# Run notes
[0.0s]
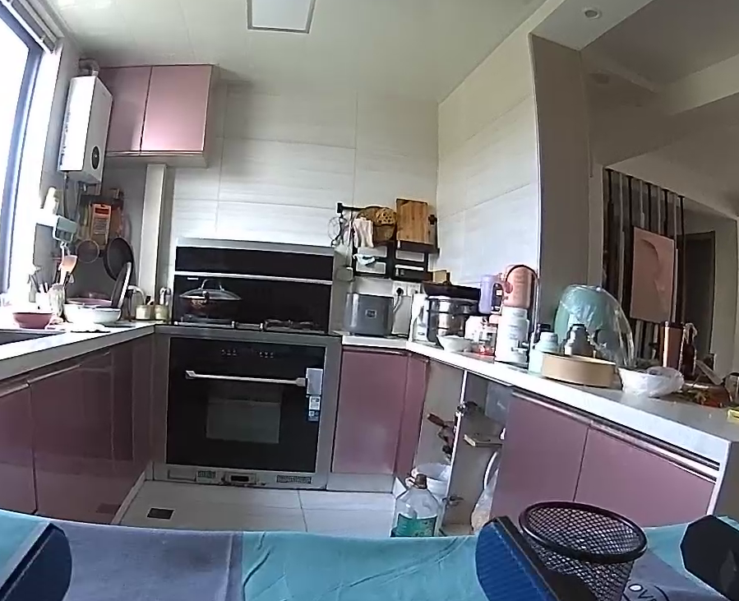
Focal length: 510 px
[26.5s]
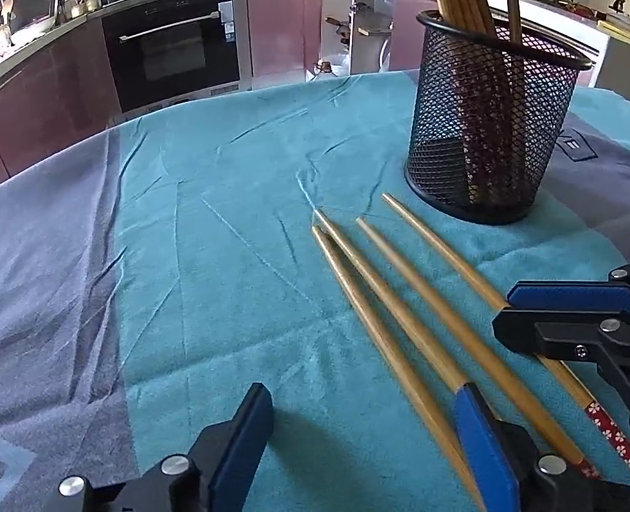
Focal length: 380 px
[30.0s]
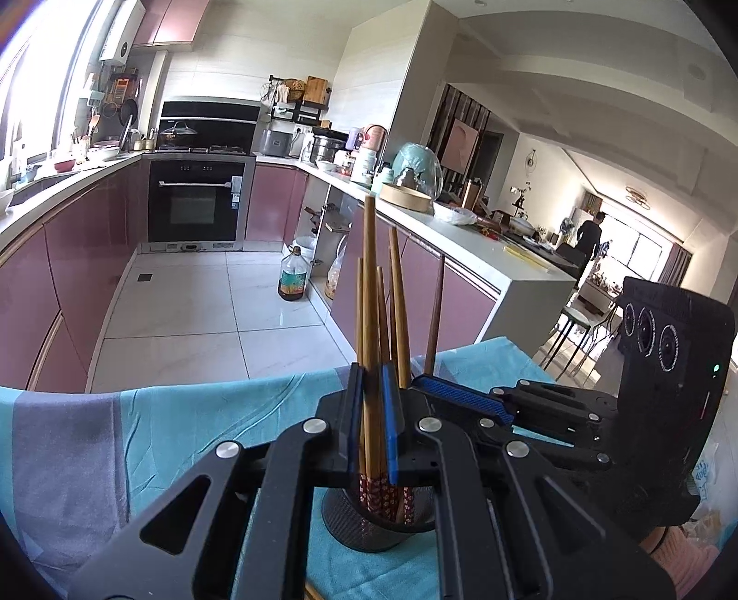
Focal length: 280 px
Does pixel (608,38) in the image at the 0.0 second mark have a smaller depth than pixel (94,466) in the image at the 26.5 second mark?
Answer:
No.
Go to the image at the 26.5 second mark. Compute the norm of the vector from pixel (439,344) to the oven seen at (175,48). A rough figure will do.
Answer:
2.3 meters.
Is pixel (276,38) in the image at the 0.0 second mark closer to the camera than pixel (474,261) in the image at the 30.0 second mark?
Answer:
No.
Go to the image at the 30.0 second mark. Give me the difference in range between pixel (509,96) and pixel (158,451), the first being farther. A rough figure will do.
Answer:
2.4 meters.
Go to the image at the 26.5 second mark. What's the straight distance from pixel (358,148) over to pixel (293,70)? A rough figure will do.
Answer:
2.3 meters.
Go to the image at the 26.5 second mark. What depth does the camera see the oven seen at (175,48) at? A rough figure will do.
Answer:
1.9 meters.
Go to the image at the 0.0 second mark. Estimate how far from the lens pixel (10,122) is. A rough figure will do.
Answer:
1.8 meters.
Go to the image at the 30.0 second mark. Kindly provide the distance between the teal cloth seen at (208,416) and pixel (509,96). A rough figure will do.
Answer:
4.0 meters.
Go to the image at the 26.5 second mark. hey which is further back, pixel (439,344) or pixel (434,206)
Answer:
Pixel (434,206).
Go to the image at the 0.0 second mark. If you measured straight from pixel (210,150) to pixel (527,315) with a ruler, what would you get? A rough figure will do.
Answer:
2.0 meters.
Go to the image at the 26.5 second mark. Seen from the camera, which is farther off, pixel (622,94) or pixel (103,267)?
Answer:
Pixel (622,94).
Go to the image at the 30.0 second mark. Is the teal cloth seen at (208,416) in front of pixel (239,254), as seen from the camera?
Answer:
Yes.
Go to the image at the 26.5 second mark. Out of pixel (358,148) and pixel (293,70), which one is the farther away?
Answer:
Pixel (293,70).
